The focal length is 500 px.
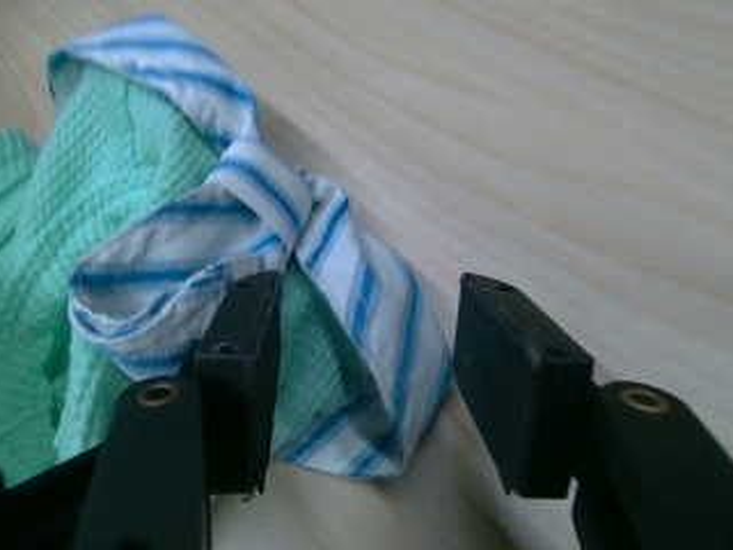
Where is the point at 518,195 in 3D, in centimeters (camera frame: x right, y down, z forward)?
(4.3, -2.2, 14.6)

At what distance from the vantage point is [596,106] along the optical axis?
0.159 meters

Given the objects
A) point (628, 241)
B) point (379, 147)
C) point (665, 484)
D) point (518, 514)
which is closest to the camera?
point (665, 484)

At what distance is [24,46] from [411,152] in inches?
7.30

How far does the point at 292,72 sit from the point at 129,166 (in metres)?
0.080

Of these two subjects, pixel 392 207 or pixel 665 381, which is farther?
pixel 392 207

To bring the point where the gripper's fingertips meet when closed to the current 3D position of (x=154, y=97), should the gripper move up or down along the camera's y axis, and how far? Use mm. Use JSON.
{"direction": "up", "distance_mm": 50}

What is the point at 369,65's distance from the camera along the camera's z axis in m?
0.177

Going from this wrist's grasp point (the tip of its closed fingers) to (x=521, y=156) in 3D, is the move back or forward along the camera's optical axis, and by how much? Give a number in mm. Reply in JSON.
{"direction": "forward", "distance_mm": 40}

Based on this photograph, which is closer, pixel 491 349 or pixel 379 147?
pixel 491 349

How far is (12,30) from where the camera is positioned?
8.46 inches

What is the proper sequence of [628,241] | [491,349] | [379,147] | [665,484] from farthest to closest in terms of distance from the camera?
1. [379,147]
2. [628,241]
3. [491,349]
4. [665,484]

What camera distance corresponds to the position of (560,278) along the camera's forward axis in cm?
13.3

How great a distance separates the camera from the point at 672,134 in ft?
0.497

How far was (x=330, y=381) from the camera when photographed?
114 mm

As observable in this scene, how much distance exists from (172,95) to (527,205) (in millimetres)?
98

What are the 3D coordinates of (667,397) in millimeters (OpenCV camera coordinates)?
(40, 16, 69)

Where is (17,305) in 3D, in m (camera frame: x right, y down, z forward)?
(-0.092, 0.008, 0.123)

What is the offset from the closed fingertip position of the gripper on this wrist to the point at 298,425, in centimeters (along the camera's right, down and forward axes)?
(-1.4, 2.8, 0.2)

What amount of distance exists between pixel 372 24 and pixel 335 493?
0.163 m

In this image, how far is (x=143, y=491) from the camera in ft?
0.162

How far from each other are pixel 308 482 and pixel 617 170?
0.119 metres

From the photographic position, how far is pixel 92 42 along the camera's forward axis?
0.404 feet

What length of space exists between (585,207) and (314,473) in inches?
3.96

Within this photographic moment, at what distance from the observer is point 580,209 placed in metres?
0.142

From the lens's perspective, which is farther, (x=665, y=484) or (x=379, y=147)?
(x=379, y=147)

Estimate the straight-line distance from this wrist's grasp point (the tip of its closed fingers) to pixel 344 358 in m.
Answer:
0.014
